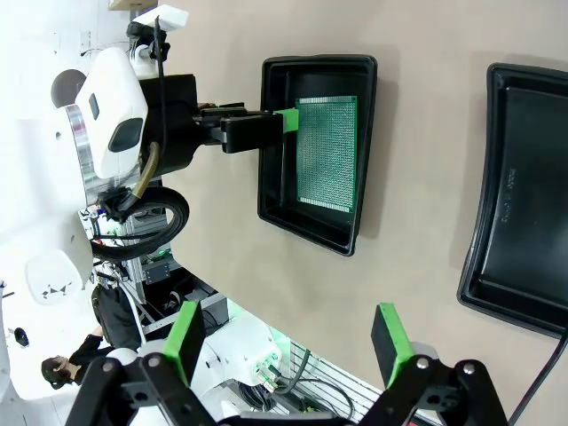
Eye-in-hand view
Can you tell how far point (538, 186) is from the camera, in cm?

That's 18.8 cm.

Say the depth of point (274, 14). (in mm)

327 mm or so.

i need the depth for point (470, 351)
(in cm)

Depth: 25.9 cm.

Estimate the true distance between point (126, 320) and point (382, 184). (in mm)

Best guess: 1708 mm.

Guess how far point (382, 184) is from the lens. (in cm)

29.5 cm, roughly.

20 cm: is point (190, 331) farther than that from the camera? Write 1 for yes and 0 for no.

0

